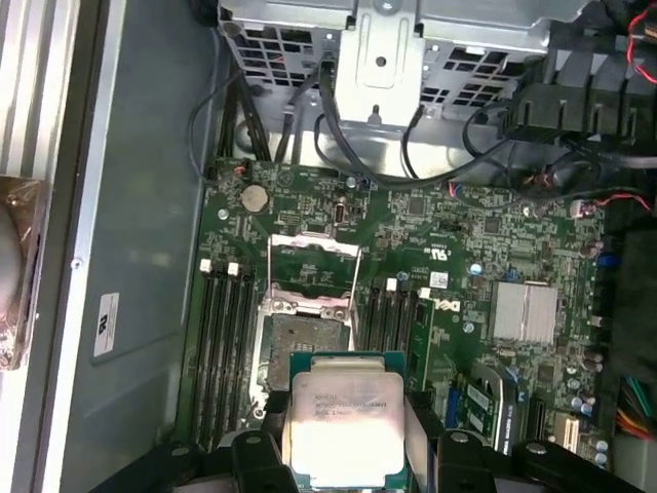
<question>Which vertical line of a 3x3 composition grid lies closer to the finned silver heatsink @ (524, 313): left or right?</question>
<answer>right</answer>
<question>If this photo were rotated a quarter turn anticlockwise, which part would the finned silver heatsink end up in, top or bottom?</question>
<answer>top</answer>
